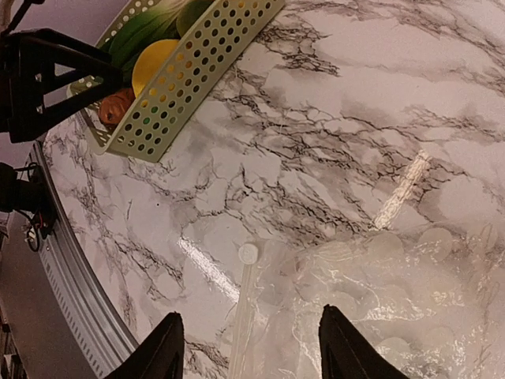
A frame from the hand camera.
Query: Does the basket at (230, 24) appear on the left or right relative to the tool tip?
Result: left
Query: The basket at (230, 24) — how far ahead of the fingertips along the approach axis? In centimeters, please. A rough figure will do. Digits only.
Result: 25
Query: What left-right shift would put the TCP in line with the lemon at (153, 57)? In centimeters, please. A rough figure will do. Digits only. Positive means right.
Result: -10
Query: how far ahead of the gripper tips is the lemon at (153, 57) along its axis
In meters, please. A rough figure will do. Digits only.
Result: 0.23
